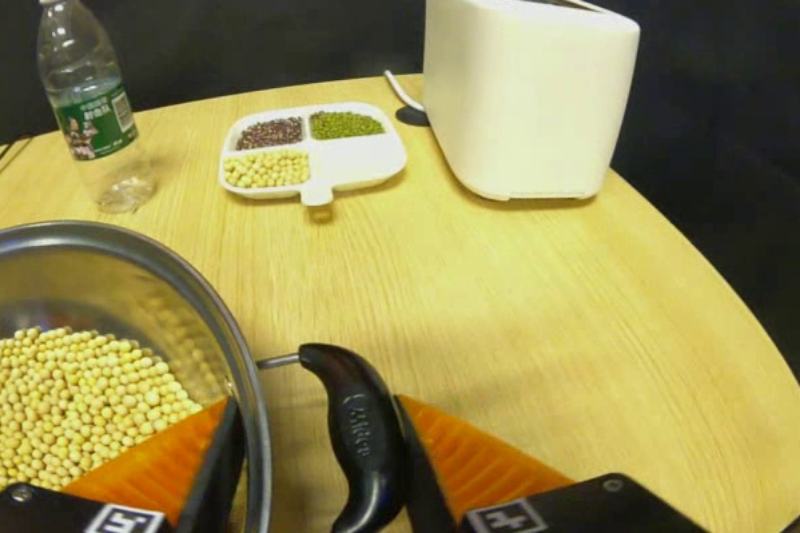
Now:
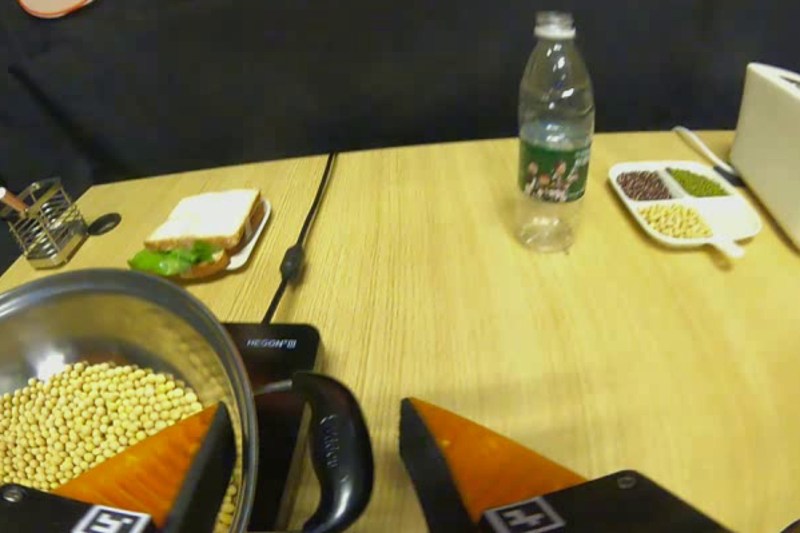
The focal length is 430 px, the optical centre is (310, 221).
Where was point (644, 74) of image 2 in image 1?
[360, 20]
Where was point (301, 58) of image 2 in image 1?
[4, 52]
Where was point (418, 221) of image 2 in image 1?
[30, 191]
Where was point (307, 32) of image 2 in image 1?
[8, 28]
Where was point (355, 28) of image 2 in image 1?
hidden
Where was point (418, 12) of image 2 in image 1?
out of view
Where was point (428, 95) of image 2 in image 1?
hidden
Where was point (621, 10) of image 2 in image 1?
out of view
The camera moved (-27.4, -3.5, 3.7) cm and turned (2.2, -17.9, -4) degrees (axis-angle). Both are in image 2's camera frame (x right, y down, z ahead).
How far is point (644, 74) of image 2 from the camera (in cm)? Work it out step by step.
In image 1: (360, 20)
Lens distortion: too large to triangulate
Depth by eye ≈ 50.1 cm
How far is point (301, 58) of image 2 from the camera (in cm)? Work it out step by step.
In image 1: (4, 52)
Lens distortion: too large to triangulate
Depth by eye ≈ 60.0 cm
